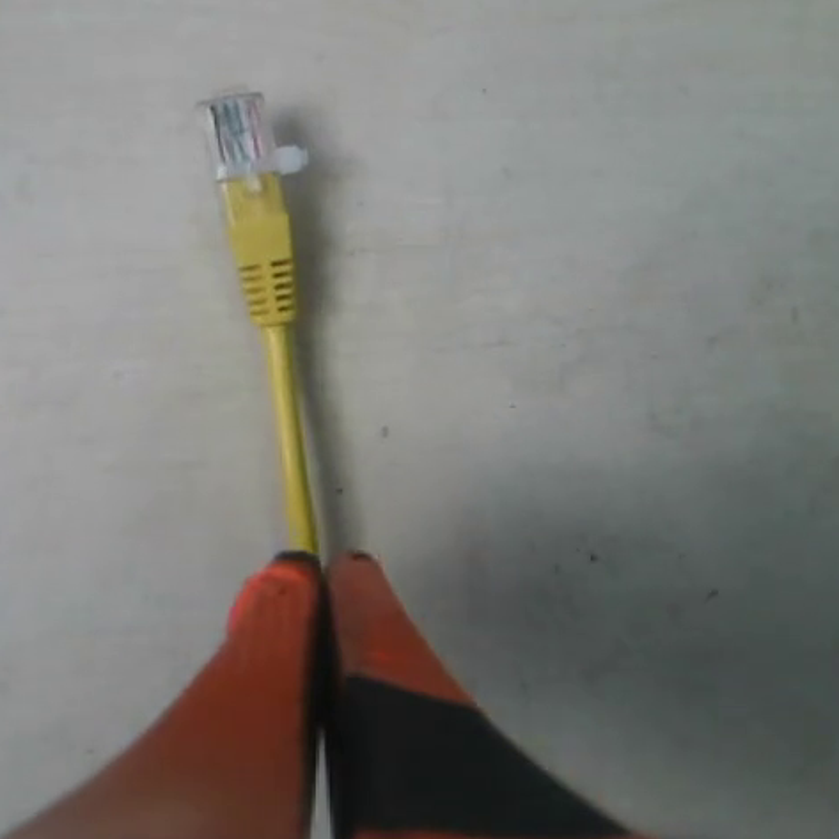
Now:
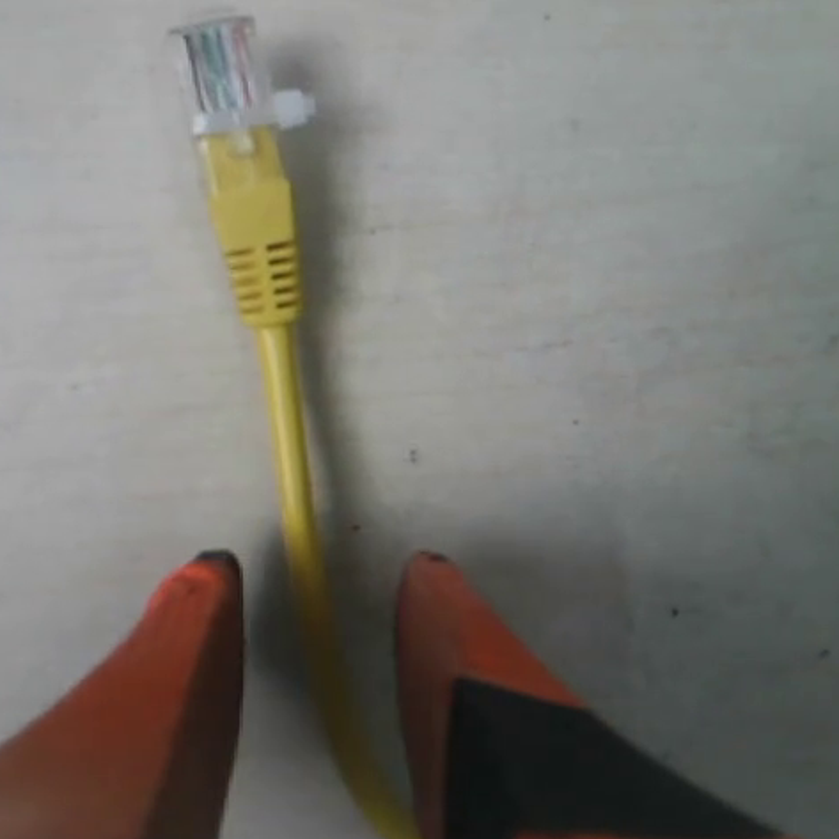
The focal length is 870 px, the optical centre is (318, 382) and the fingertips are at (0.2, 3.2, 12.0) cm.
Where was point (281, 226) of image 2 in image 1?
[282, 248]
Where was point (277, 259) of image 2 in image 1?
[279, 273]
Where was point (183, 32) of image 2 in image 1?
[210, 104]
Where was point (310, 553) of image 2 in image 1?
[304, 515]
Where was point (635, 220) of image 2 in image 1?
[554, 248]
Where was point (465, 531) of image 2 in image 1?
[424, 494]
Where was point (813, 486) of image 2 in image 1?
[700, 457]
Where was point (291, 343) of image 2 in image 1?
[289, 339]
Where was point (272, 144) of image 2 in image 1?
[276, 186]
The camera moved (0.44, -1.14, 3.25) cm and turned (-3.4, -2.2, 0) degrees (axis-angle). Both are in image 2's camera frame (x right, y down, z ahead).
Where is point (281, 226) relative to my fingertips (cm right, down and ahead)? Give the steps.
In image 1: (282, 248)
Lens distortion: small
Without the rotation = (282, 248) rotated by (3.4, 2.2, 0) degrees = (315, 195)
Parallax in x = 315 - 281 = 34 px
Pixels from centre = 315 - 318 = -3 px
Depth = (focal length × move right - pixels from centre × move ahead) / parallax = (870 × 0.44 - (-3) × 3.25) / 34 = (382.8 - (-9.75)) / 34 = 392.55 / 34 = 11.5 cm
Right of the camera = (x - centre x) × depth / focal length = (281 - 318) × 11.5 / 870 = -0.5 cm
Down from the camera = (y - centre y) × depth / focal length = (226 - 382) × 11.5 / 870 = -2.1 cm
From the fingertips = (right, down, depth) - fingertips = (-0.5, -2.1, 11.5) - (0.2, 3.2, 12.0) = (-0.7, -5.3, -0.5) cm
Is that point where the fingertips would close? no
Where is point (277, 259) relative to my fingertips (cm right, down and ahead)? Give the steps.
In image 1: (279, 273)
Lens distortion: small
Without the rotation = (279, 273) rotated by (3.4, 2.2, 0) degrees = (312, 220)
Parallax in y = 220 - 259 = -39 px
Pixels from centre = 220 - 382 = -162 px
Depth = (focal length × move down - pixels from centre × move ahead) / parallax = (870 × (-1.14) - (-162) × 3.25) / (-39) = (-991.8 - (-526.5)) / (-39) = -465.3 / (-39) = 11.9 cm
Right of the camera = (x - centre x) × depth / focal length = (277 - 318) × 11.9 / 870 = -0.6 cm
Down from the camera = (y - centre y) × depth / focal length = (259 - 382) × 11.9 / 870 = -1.7 cm
From the fingertips = (right, down, depth) - fingertips = (-0.6, -1.7, 11.9) - (0.2, 3.2, 12.0) = (-0.8, -4.9, -0.1) cm
Is that point where the fingertips would close? no
